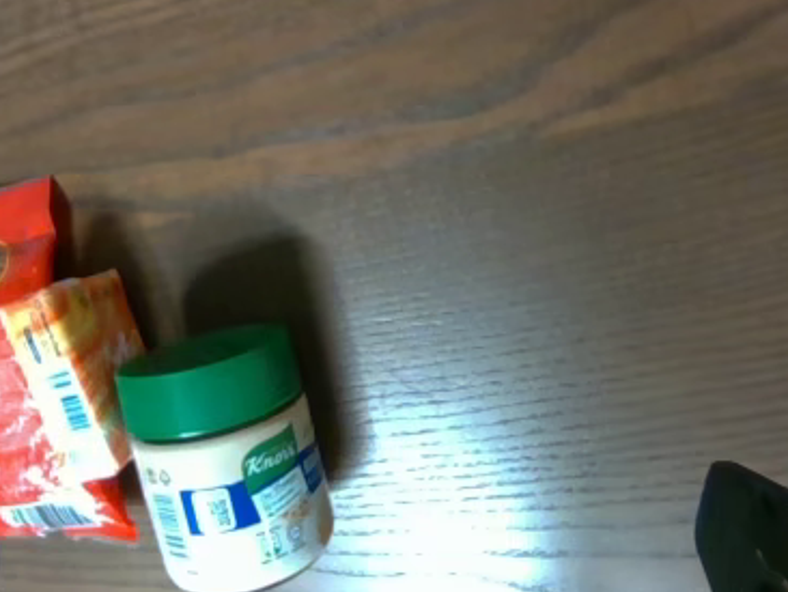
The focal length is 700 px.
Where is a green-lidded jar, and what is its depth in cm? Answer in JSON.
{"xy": [212, 395], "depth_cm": 23.2}
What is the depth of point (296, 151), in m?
0.270
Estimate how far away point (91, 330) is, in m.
0.266
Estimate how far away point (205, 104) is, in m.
0.276
